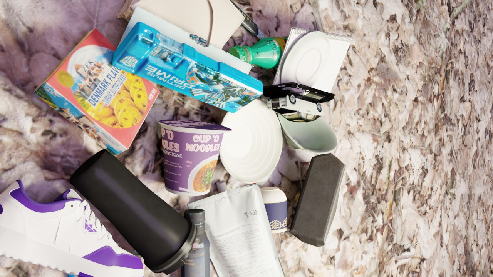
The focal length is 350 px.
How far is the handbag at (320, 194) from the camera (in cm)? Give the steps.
Endpoints: (332, 153), (306, 243)
True size ≈ 22.9 cm
Apparent size = √((332 − 306)² + (243 − 153)²) = 94 px
Distance from the camera = focal length × true size ÷ apparent size = 350 × 22.9 ÷ 94 = 85.3 cm
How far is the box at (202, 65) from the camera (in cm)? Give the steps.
Endpoints: (125, 30), (259, 96)
True size ≈ 25.7 cm
Apparent size = √((259 − 125)² + (96 − 30)²) = 149 px
Distance from the camera = focal length × true size ÷ apparent size = 350 × 25.7 ÷ 149 = 60.4 cm
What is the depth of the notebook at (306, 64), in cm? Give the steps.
Endpoints: (271, 86), (351, 38)
True size ≈ 22.5 cm
Apparent size = √((351 − 271)² + (86 − 38)²) = 93 px
Distance from the camera = focal length × true size ÷ apparent size = 350 × 22.5 ÷ 93 = 84.7 cm
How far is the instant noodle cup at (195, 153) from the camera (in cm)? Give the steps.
Endpoints: (195, 121), (195, 196)
True size ≈ 13.6 cm
Apparent size = 196 − 121 = 75 px
Distance from the camera = focal length × true size ÷ apparent size = 350 × 13.6 ÷ 75 = 63.5 cm
